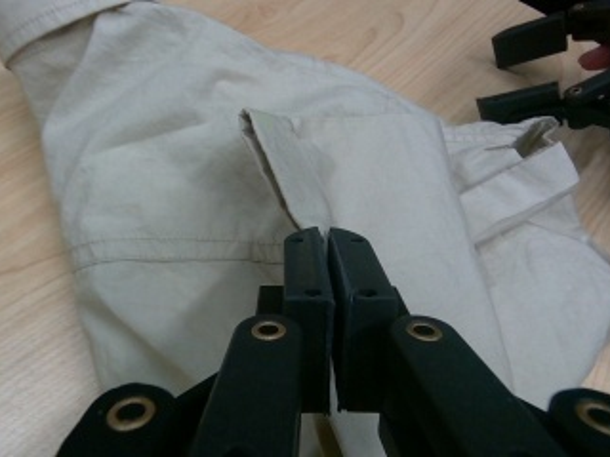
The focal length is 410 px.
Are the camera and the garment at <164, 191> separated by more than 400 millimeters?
no
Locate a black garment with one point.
This image doesn't seem to have a black garment in it.
